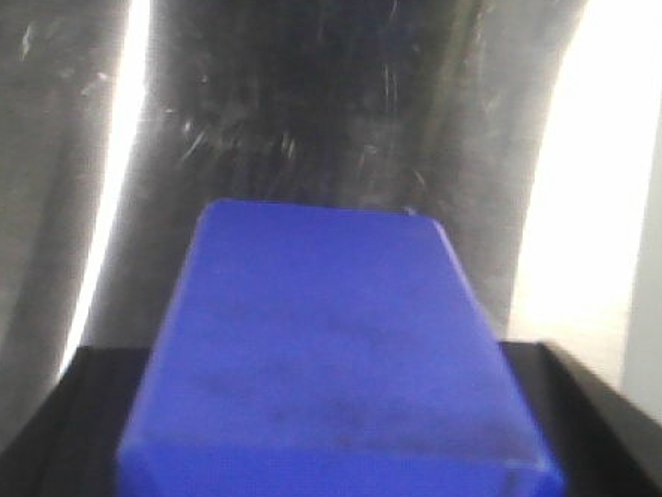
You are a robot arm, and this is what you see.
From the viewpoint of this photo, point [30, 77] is 25.2 cm away.
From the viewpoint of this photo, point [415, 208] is 25.4 cm away.
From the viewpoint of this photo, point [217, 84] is 25.5 cm away.
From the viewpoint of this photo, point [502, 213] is 25.5 cm away.
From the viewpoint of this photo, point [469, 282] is 25.2 cm away.
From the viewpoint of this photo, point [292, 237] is 11.0 cm away.
